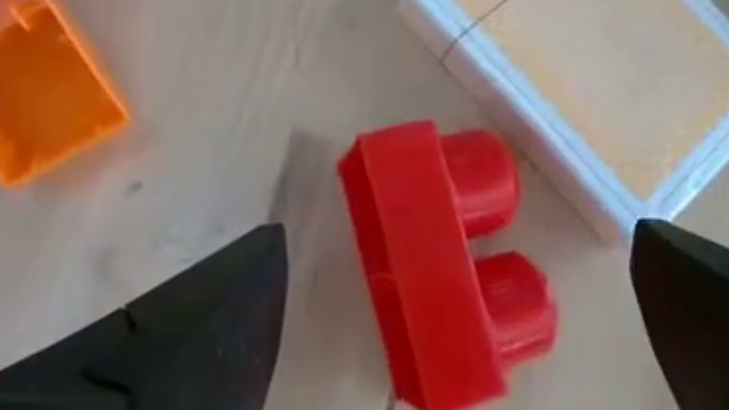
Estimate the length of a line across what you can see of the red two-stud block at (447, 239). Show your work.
True size: about 6.1 cm
Edges: (417, 123), (488, 398)
Size in the image = sqrt((488 - 417)^2 + (398 - 123)^2) = 284 px
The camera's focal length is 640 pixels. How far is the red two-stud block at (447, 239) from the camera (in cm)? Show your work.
Depth = focal length * true size / size in the image = 640 * 6.1 / 284 = 13.7 cm
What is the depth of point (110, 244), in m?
0.16
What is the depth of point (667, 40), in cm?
17.3
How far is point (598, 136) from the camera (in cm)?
16.5
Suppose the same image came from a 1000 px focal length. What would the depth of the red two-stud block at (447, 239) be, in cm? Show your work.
Depth = focal length * true size / size in the image = 1000 * 6.1 / 284 = 21.5 cm
